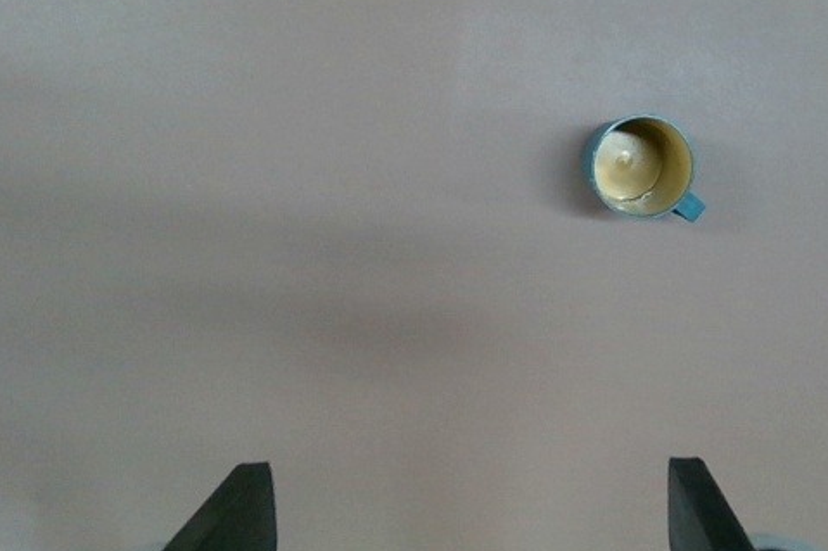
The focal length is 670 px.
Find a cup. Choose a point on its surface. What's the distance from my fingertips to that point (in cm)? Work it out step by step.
Where the fingertips would meet: pixel (471, 472), depth ≈ 16.4 cm
Cup: pixel (640, 161), depth ≈ 61.4 cm
Ahead = object depth - fingertip depth = 61.4 - 16.4 = 45.0 cm
Right of the fingertips ≈ 12.5 cm
Down from the fingertips ≈ -12.2 cm
Distance = sqrt(ahead^2 + right^2 + down^2) = sqrt(45.0^2 + 12.5^2 + (-12.2)^2) = 48.3 cm
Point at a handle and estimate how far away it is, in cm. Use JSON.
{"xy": [690, 208], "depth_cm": 54.2}
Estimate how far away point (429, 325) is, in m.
0.638
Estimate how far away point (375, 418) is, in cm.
65.1
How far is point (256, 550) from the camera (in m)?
0.140
